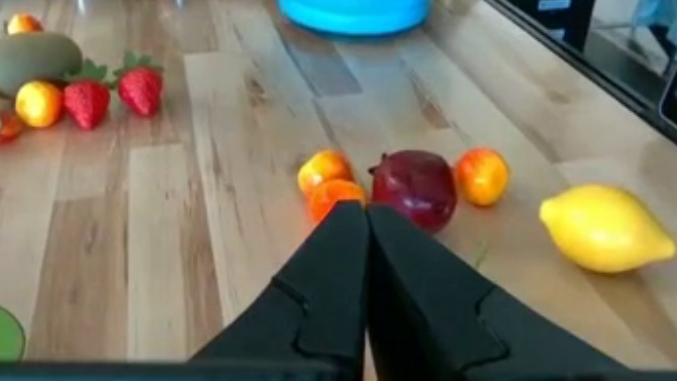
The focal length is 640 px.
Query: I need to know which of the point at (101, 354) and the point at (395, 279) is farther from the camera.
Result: The point at (101, 354).
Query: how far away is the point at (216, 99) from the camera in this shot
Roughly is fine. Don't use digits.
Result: Forty-nine centimetres.
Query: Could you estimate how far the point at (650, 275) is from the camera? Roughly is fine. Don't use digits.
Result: Thirty-four centimetres.
